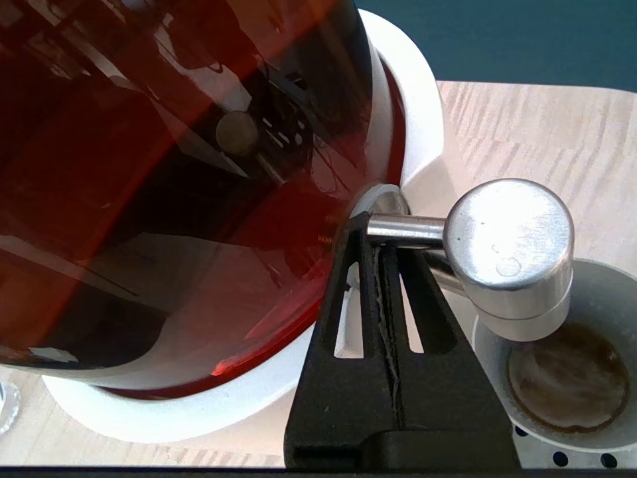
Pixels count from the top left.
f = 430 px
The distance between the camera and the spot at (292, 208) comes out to 5.0 inches.
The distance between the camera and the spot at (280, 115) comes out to 4.6 inches.
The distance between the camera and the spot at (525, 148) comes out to 15.0 inches.
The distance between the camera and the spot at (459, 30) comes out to 35.8 inches.
